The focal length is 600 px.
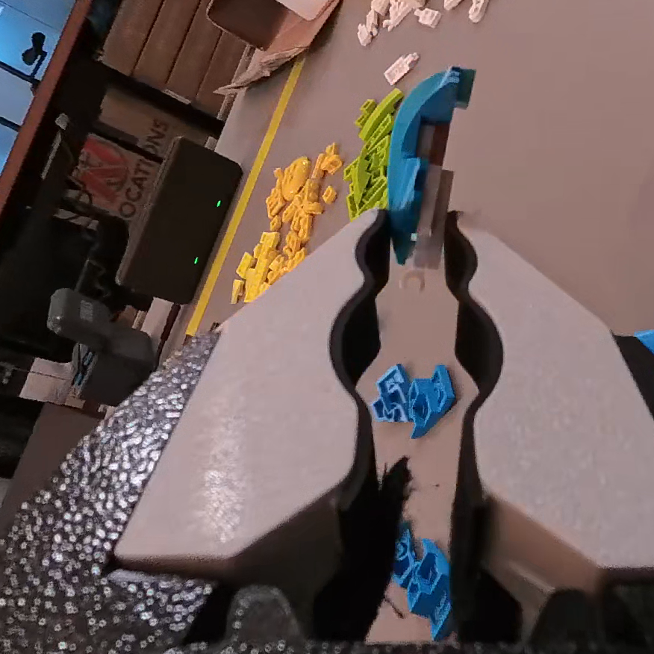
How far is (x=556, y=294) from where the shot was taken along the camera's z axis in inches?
3.91

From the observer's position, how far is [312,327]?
98 mm

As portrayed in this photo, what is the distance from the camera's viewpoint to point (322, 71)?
43.0cm

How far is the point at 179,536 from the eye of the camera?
0.233 ft

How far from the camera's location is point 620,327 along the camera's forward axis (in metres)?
0.157

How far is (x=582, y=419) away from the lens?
77 millimetres

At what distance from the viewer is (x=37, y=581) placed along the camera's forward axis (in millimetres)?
69

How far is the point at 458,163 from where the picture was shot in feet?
0.811

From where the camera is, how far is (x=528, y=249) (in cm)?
19.7
